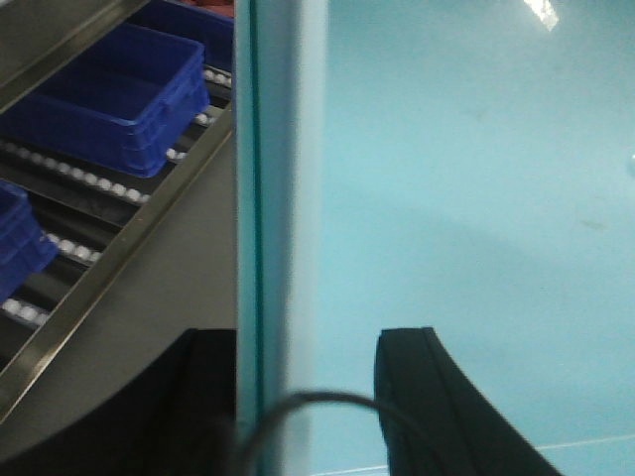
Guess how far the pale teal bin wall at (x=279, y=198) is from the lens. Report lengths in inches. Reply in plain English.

The pale teal bin wall at (x=279, y=198) has a depth from the camera of 3.5 in.

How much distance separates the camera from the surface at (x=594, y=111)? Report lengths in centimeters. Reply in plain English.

The surface at (x=594, y=111) sits 19.0 cm from the camera.

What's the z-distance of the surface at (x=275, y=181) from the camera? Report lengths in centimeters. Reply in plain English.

The distance between the lens and the surface at (x=275, y=181) is 8.9 cm.

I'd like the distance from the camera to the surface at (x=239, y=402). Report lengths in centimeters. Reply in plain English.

Measured from the camera, the surface at (x=239, y=402) is 8.2 cm away.

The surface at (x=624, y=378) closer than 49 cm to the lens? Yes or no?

yes

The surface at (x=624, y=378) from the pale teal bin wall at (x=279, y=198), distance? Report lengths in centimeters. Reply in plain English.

The distance separating the surface at (x=624, y=378) and the pale teal bin wall at (x=279, y=198) is roughly 20.2 cm.

